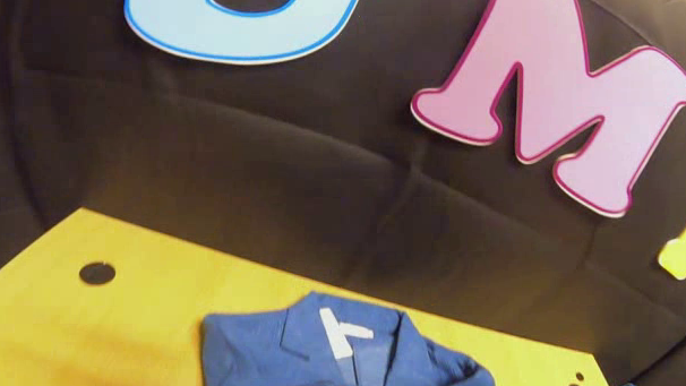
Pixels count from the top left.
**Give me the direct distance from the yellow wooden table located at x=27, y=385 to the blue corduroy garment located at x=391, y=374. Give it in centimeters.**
They're about 43.8 centimeters apart.

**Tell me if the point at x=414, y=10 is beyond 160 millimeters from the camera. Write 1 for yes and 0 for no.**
1

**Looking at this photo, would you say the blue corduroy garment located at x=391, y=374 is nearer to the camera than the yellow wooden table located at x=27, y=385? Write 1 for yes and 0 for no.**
0

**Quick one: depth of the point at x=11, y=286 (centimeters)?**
The camera is 33.4 centimeters from the point at x=11, y=286.

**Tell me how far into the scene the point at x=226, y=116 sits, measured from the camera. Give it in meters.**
I'd say 0.440 meters.

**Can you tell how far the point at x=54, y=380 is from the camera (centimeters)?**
Depth: 23.8 centimeters.

